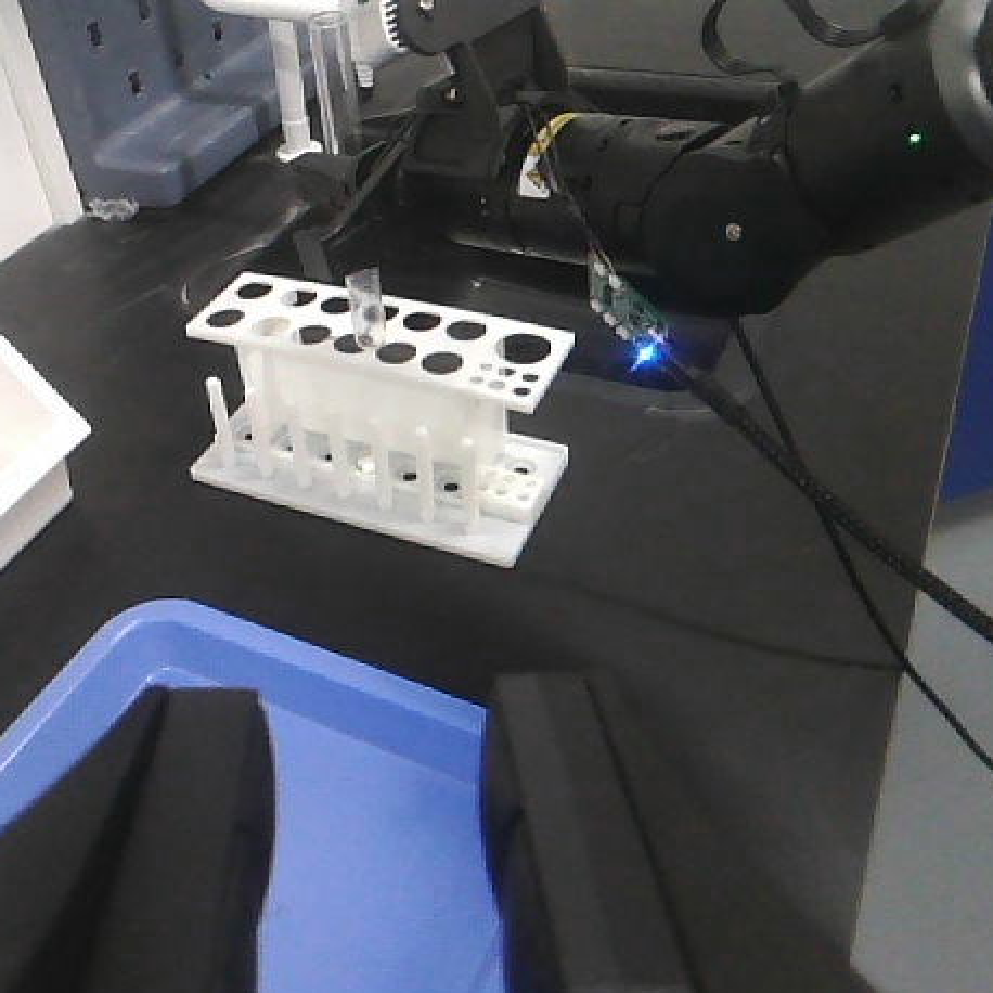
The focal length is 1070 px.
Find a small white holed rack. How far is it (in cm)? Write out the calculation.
Pixel: (387, 439)
Edge pixels: (349, 524), (398, 297)
Apparent span = √((398 − 349)² + (524 − 297)²) = 232 px
Physical span ≈ 13.7 cm
Depth = focal length × physical span ÷ apparent span = 1070 × 13.7 ÷ 232 = 63.2 cm
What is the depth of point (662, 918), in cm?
7.9
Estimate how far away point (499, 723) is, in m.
0.108
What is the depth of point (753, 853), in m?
0.458
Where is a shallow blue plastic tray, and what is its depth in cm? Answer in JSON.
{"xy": [382, 926], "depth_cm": 43.9}
